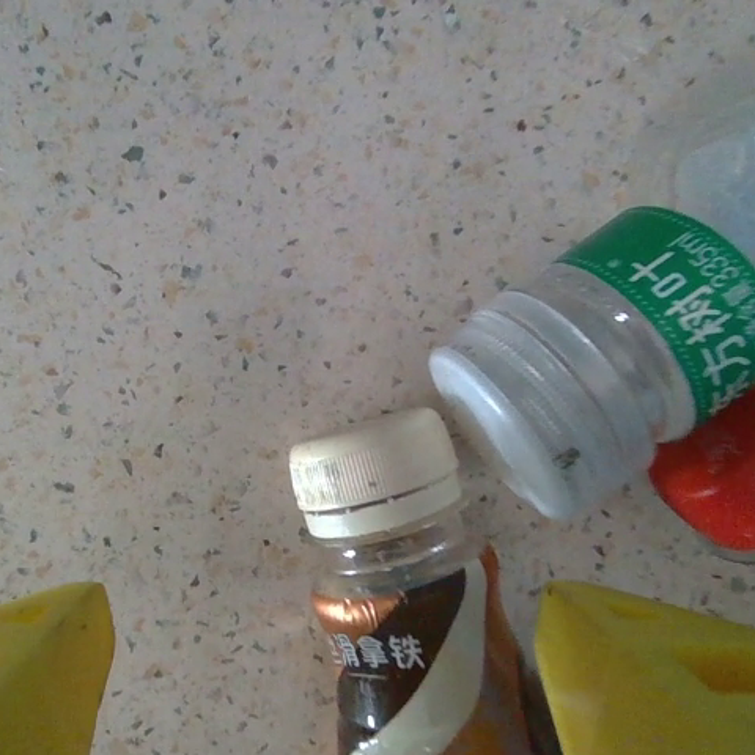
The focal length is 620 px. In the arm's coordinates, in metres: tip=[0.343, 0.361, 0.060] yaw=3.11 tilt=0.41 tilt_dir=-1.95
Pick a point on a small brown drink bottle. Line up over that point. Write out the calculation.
Small brown drink bottle: pixel (414, 678)
Spot straight below the gripper: (291, 521)
Error right in the image ≈ 0.018 m
Error up in the image ≈ -0.017 m
Image right, in the arm's axes = (cos(yaw), sin(yaw)) = (cos(3.11), sin(3.11)) = (-1.000, 0.032)
Image up, in the arm's axes = (-sin(yaw), cos(yaw)) = (-0.032, -1.000)
Move = error right · image right + error up · image up = 0.018 · (-1.000, 0.032) + (-0.017) · (-0.032, -1.000) = (-0.017, 0.018) m
Goal = tip + move = (0.343, 0.361) + (-0.017, 0.018) = (0.326, 0.379) m
Distance to move = √((-0.017)² + 0.018²) = 0.025 m
Lined up before moving (within 0.02 m)? 0.025 ≥ 0.02, so no
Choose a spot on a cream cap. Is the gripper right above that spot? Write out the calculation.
Cream cap: pixel (375, 474)
Spot straight below the gripper: (291, 521)
Error right in the image ≈ 0.012 m
Error up in the image ≈ 0.016 m
Image right, in the arm's axes = (cos(yaw), sin(yaw)) = (cos(3.11), sin(3.11)) = (-1.000, 0.032)
Image up, in the arm's axes = (-sin(yaw), cos(yaw)) = (-0.032, -1.000)
Move = error right · image right + error up · image up = 0.012 · (-1.000, 0.032) + 0.016 · (-0.032, -1.000) = (-0.013, -0.016) m
Goal = tip + move = (0.343, 0.361) + (-0.013, -0.016) = (0.330, 0.345) m
Distance to move = √((-0.013)² + (-0.016)²) = 0.021 m
Lined up (within 0.02 m)? 0.021 ≥ 0.02, so no
